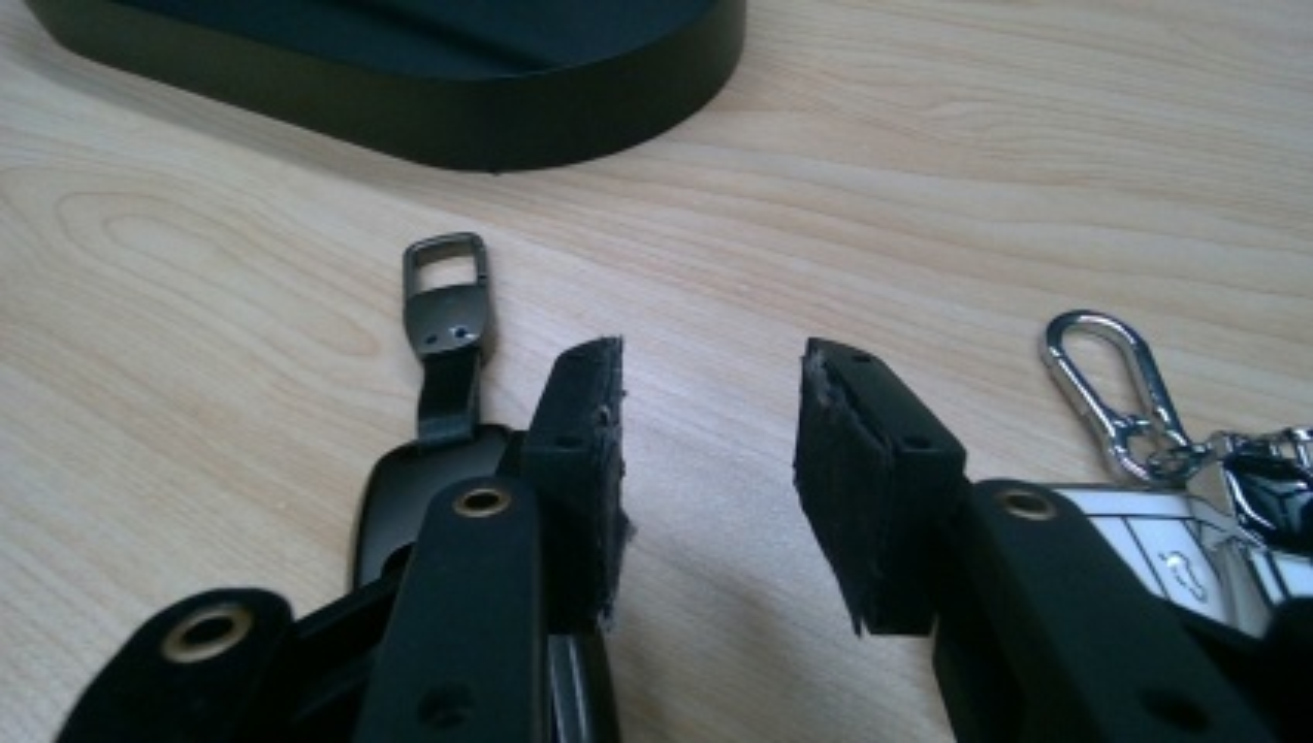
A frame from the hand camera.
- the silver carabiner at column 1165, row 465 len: 45 mm
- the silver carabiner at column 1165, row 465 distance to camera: 130 mm
